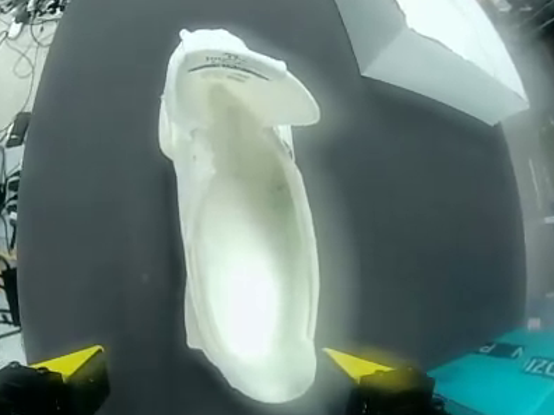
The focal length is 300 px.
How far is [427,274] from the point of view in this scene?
29.9cm

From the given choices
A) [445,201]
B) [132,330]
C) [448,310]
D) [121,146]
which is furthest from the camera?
[445,201]

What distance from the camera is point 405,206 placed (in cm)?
30.4

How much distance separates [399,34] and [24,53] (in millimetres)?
1589

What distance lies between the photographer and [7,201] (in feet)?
2.206

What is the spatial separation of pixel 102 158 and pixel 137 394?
0.215 meters

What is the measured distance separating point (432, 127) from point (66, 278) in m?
0.447

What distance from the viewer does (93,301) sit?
203mm

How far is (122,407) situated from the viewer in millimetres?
189

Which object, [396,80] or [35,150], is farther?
[396,80]

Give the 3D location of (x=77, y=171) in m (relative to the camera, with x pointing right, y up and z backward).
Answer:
(-0.175, 0.038, -0.220)

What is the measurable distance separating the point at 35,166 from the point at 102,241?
0.106 meters

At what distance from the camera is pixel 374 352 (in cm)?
26.4

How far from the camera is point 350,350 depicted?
257 millimetres

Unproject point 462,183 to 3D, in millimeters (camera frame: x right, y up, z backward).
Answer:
(254, 40, -344)

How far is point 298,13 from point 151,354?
1.374 feet

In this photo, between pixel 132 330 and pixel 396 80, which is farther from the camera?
pixel 396 80

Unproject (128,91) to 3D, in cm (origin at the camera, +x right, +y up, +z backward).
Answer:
(-13.8, 11.9, -24.7)

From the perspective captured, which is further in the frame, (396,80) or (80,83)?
(396,80)

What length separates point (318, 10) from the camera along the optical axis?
337 mm

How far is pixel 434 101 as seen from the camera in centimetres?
35.9

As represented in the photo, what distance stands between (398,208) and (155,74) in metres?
0.283

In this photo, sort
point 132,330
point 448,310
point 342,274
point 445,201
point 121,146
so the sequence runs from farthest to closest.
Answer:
point 445,201, point 448,310, point 342,274, point 121,146, point 132,330
